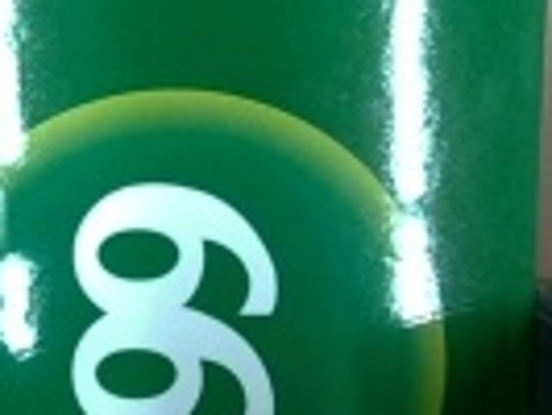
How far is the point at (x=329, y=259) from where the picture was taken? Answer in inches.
Roughly 3.3 inches
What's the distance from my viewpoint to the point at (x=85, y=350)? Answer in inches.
Roughly 3.1 inches
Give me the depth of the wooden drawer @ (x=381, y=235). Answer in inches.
I don't see a wooden drawer.
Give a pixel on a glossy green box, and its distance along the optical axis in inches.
(x=159, y=367), 3.2 inches
